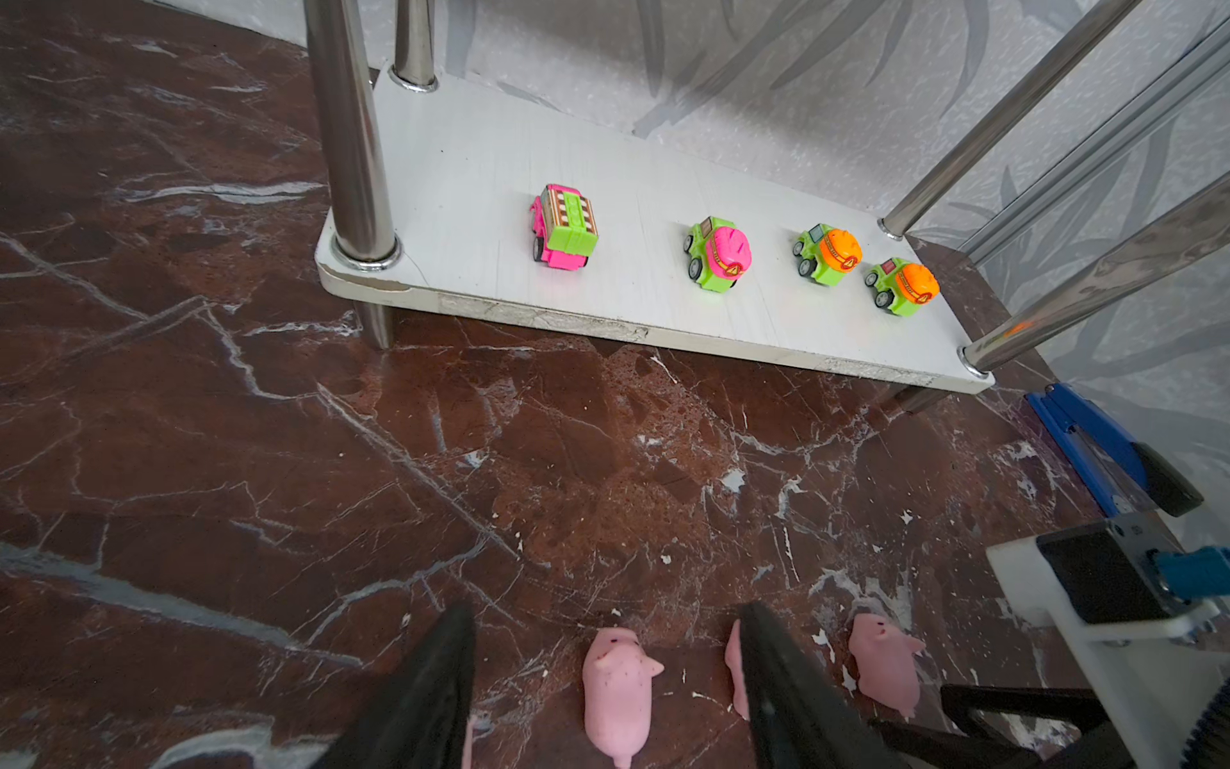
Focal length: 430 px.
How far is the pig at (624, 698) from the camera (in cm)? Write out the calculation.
True span ≈ 3.0 cm
Endpoints: (584, 689), (650, 705)
Apparent span = √((650 - 584)² + (705 - 689)²) = 68 px
Depth = focal length × true span / apparent span = 430 × 3.0 / 68 = 19.0 cm
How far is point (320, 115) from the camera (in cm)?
15.9
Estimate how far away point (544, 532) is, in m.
0.24
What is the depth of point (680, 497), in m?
0.28
